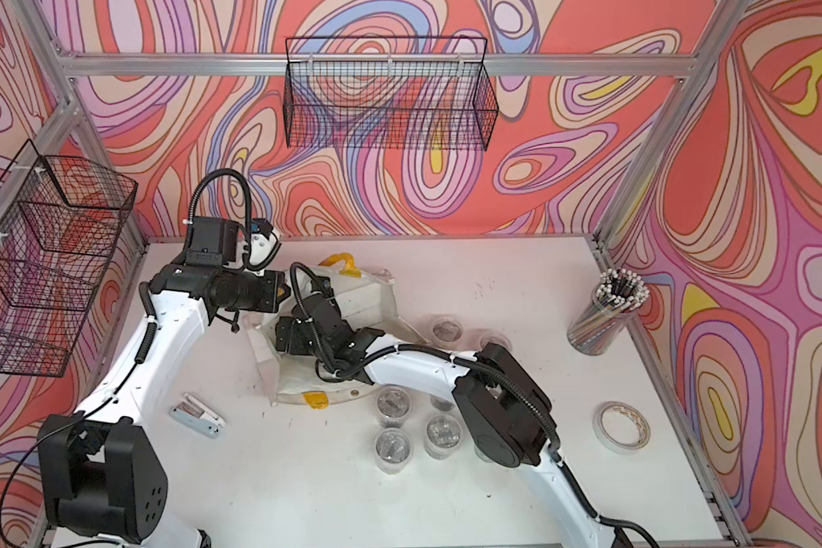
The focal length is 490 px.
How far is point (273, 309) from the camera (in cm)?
73.7
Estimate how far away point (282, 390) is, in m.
0.834
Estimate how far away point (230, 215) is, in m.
1.199
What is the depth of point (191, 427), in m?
0.900
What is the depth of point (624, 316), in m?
0.910
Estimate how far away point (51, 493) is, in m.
0.446
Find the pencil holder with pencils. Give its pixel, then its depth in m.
(618, 291), 0.925 m
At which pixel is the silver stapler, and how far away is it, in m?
(193, 415), 0.905 m
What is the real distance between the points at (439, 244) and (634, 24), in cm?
59.0
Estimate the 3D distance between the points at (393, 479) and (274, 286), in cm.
40.8
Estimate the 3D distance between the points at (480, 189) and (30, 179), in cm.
90.9
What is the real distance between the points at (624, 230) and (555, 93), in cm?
41.6
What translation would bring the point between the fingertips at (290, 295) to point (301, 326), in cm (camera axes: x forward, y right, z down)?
-7.2, 2.7, 4.8
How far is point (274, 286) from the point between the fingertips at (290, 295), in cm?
10.9
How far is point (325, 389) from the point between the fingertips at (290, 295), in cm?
17.6
